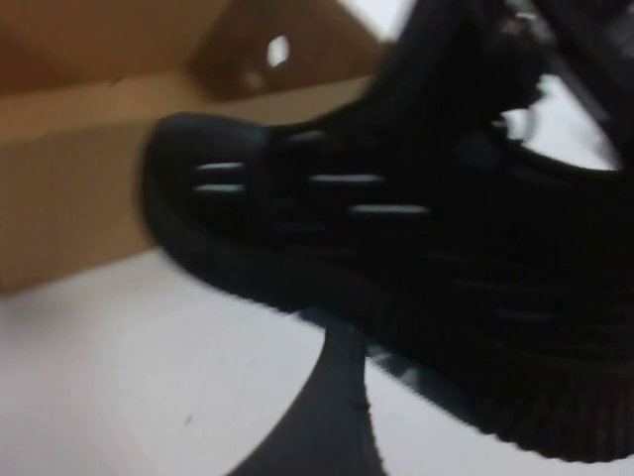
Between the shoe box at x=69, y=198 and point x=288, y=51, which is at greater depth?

Point x=288, y=51

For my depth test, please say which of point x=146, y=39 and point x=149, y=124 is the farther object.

Point x=146, y=39

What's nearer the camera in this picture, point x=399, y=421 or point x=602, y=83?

Point x=602, y=83

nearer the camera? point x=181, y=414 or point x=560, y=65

Point x=560, y=65

